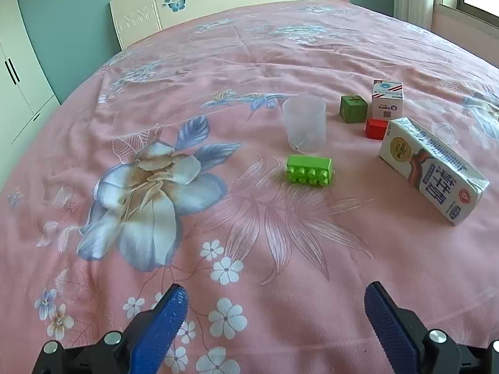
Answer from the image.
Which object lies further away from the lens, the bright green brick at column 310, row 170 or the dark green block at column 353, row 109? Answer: My answer is the dark green block.
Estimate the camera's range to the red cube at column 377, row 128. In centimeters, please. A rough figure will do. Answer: 27 cm, roughly.
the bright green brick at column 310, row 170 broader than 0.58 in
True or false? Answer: True.
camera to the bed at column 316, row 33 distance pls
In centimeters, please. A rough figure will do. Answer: 63 cm.
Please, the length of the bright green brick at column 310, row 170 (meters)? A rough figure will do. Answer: 0.05 m, roughly.
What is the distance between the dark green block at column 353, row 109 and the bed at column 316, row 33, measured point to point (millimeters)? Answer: Somewhere around 569 mm.
